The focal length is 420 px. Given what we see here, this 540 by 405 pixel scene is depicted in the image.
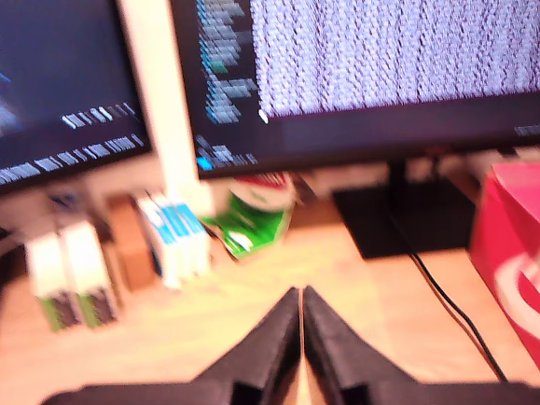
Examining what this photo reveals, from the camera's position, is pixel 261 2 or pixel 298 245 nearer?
pixel 261 2

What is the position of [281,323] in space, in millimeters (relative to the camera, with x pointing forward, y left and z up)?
(104, -3, -30)

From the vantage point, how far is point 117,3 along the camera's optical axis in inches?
18.31

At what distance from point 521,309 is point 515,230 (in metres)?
0.076

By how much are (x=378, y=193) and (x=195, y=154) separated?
0.321 meters

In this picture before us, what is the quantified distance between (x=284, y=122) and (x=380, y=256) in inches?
8.20

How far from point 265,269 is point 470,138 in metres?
0.293

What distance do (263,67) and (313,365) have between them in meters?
0.378

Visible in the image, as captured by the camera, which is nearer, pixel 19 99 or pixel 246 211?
pixel 19 99

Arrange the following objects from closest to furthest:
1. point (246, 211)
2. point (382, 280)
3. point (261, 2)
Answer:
point (261, 2), point (382, 280), point (246, 211)

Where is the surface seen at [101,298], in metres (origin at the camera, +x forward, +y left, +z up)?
(0.440, 0.172, -0.098)

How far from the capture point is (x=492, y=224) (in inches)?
17.26

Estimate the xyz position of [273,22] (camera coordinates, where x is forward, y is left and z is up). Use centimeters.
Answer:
(41.7, -0.4, 17.6)

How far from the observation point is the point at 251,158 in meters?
0.480

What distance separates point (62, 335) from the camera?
46.4cm

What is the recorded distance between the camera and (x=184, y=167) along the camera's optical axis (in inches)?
23.48

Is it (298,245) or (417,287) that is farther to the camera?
(298,245)

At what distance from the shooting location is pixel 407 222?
0.588 meters

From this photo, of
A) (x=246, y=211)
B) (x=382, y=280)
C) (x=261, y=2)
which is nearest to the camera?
(x=261, y=2)

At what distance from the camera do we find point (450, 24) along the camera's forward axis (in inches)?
16.99

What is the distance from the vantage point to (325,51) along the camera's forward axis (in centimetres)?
43.3

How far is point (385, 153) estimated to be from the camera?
0.485m

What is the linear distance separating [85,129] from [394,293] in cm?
39.6
